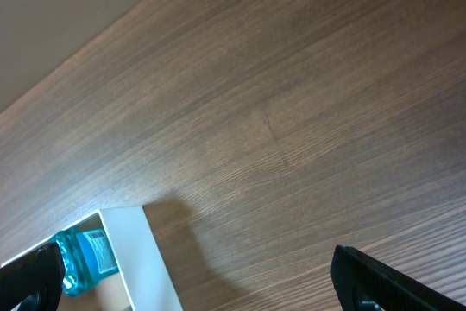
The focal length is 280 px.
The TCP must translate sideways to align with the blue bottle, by 5.7 in left.
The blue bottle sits 13.6 in from the camera.
